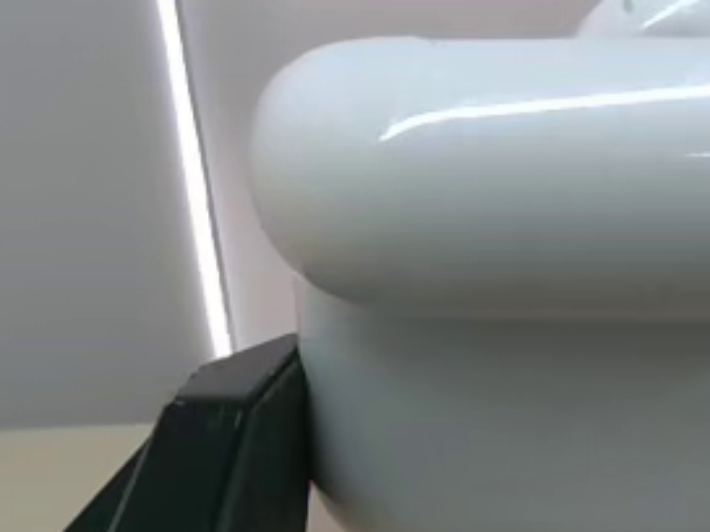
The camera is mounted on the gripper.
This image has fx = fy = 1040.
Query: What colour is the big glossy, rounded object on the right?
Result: The glossy, rounded object is white.
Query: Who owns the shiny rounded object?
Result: The photo doesn't show who owns it, so I can't tell.
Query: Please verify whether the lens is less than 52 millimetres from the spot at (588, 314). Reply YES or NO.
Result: NO
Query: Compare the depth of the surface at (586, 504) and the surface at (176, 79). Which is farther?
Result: The surface at (176, 79)
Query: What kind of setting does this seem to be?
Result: Indoors, with a bright strip light
